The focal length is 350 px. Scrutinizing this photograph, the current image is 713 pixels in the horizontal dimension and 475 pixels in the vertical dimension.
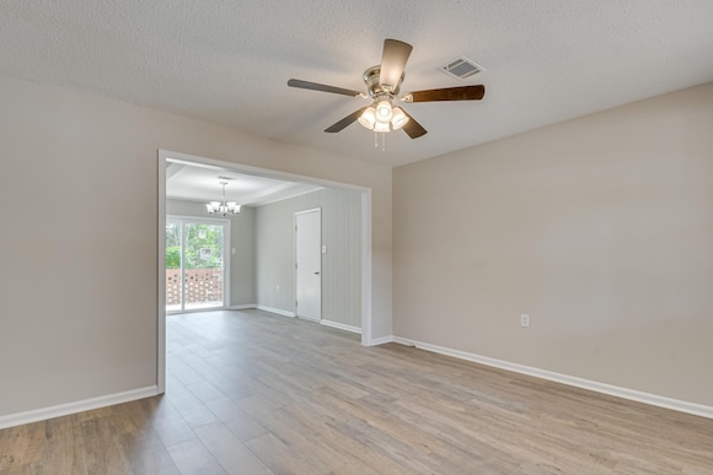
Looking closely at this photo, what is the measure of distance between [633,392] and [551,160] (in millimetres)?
2144

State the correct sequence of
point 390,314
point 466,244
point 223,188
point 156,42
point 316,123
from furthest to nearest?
point 223,188, point 390,314, point 466,244, point 316,123, point 156,42

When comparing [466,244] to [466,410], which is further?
[466,244]

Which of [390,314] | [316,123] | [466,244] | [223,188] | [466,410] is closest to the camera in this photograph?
[466,410]

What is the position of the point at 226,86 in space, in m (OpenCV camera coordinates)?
(-0.97, -1.14, 2.72)

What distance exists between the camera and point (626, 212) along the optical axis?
2.94m

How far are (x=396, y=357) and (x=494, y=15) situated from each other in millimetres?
3415

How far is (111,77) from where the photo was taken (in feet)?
8.58

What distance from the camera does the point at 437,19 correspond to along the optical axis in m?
1.95

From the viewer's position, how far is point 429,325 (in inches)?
176

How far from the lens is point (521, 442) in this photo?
7.15 feet

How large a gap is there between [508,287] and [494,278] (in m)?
0.18

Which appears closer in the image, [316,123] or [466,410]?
[466,410]

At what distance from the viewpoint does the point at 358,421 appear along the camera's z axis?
2.48 meters

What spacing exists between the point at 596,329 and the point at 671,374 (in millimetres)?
567

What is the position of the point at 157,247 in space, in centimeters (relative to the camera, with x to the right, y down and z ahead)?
(-172, 9, 311)

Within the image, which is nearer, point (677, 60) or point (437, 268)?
point (677, 60)

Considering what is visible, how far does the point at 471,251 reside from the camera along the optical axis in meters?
4.06

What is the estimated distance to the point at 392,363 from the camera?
12.7ft

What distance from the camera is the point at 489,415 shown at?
2.56m

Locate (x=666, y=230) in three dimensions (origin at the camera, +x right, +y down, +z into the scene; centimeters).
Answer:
(245, -5, 274)

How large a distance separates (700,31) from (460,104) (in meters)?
1.46

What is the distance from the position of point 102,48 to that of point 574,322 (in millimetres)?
4174
